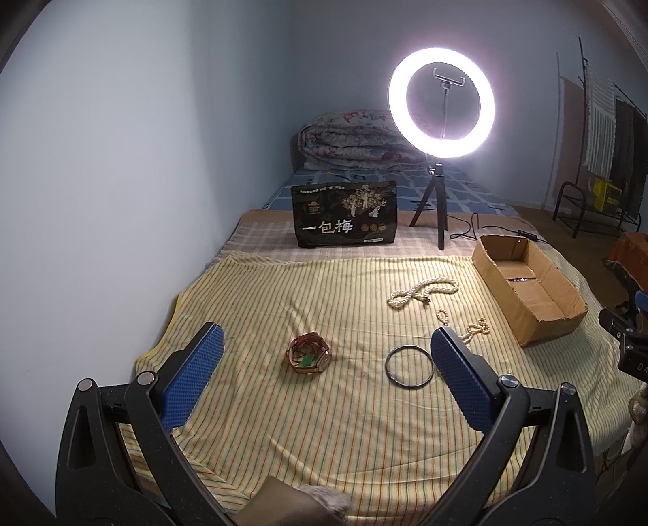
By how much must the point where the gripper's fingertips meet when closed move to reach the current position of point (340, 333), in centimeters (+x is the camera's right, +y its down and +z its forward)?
(2.5, 8.4, 23.5)

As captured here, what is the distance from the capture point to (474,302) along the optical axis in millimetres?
392

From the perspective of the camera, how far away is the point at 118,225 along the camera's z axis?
0.910 ft

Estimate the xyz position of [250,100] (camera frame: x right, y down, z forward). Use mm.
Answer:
(-246, -511, 685)

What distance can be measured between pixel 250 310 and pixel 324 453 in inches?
10.35

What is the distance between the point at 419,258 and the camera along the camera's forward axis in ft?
1.676

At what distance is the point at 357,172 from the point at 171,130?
3.168 ft

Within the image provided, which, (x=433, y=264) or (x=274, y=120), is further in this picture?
(x=274, y=120)

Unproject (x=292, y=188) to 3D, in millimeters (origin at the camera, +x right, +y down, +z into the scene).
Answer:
(-69, -144, 523)

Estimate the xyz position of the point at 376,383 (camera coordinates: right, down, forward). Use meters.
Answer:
(0.068, 0.167, 0.290)

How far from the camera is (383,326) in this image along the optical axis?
37.2 cm

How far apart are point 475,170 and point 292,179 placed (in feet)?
4.873

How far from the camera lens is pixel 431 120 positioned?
460mm

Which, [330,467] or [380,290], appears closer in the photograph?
[330,467]

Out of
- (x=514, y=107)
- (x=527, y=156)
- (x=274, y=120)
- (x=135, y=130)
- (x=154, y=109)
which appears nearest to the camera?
(x=135, y=130)

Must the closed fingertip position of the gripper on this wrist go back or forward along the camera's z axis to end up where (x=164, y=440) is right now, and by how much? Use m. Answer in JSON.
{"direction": "back", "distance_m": 0.091}

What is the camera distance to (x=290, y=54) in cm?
104.4

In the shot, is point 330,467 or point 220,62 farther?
point 220,62

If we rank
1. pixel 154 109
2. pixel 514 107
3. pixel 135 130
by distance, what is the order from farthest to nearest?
pixel 514 107, pixel 154 109, pixel 135 130

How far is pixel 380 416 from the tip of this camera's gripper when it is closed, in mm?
209

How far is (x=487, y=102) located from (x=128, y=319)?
2.695 feet

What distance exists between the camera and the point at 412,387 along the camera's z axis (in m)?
0.278

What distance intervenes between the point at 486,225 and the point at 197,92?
867 millimetres

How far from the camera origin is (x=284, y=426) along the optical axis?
24.2 centimetres

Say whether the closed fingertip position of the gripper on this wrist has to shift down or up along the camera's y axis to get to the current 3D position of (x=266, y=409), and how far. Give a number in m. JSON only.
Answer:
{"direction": "down", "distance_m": 0.157}

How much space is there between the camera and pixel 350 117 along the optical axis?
3.761ft

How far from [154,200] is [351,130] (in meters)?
1.061
